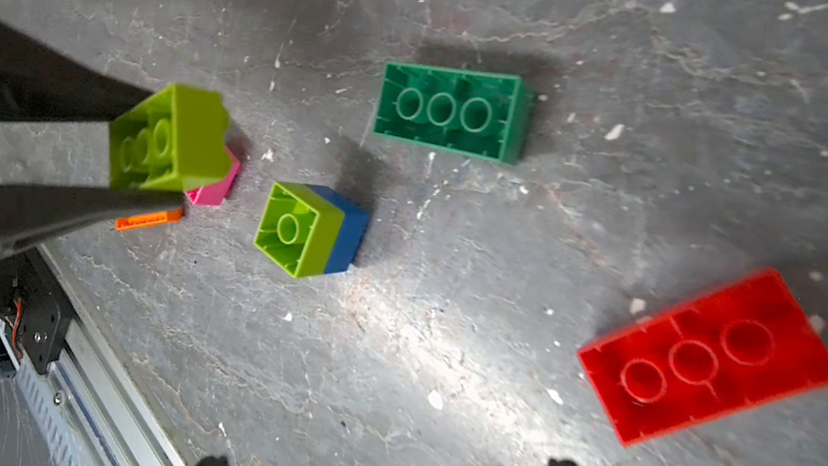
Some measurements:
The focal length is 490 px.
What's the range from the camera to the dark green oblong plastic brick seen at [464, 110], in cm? Close to 20.3 cm.
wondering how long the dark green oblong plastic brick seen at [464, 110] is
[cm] That's around 6.8 cm.
